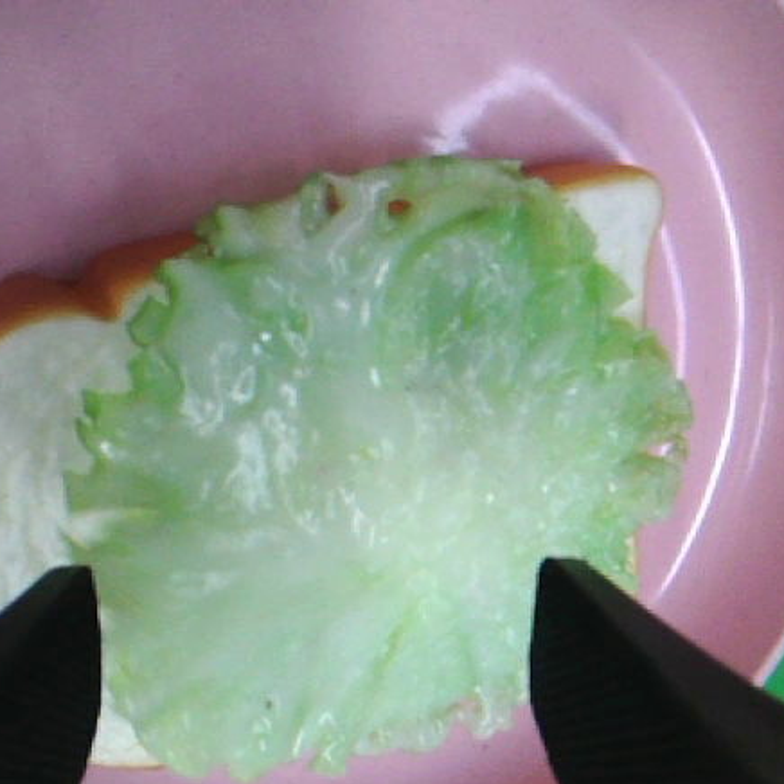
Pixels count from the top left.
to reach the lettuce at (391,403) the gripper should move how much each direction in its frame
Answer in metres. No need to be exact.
Right: 0.01 meters, then up: 0.02 meters, then forward: 0.04 meters

